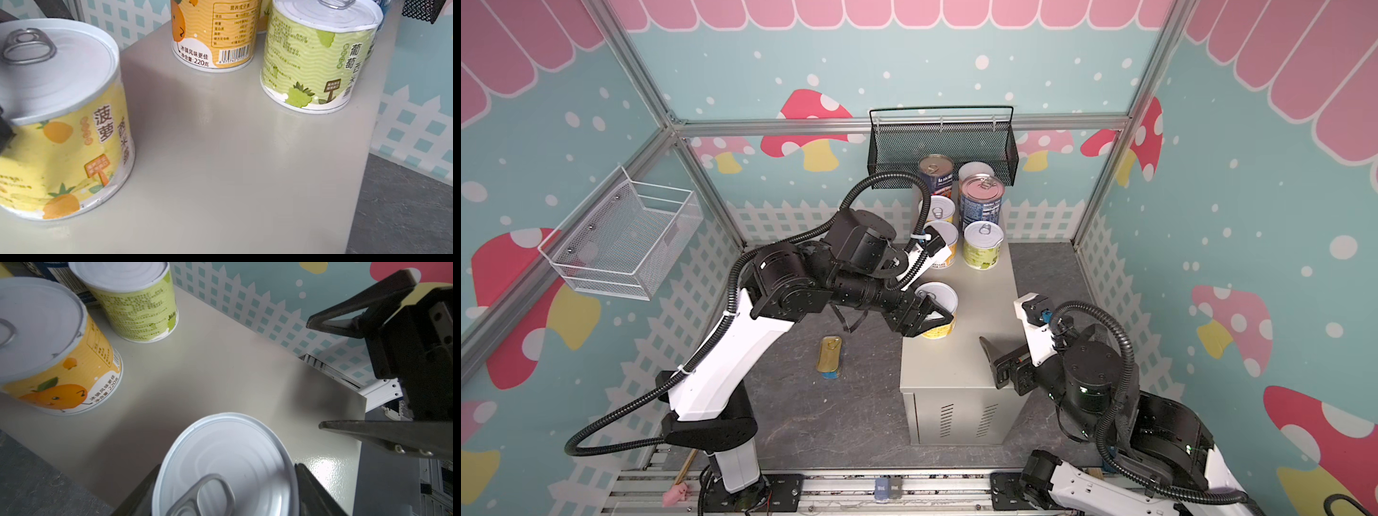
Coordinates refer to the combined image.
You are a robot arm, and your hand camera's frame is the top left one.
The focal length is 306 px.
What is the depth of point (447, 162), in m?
0.680
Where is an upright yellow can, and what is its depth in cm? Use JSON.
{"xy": [63, 142], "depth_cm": 12.3}
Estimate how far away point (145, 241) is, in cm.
14.8
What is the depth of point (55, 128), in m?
0.117
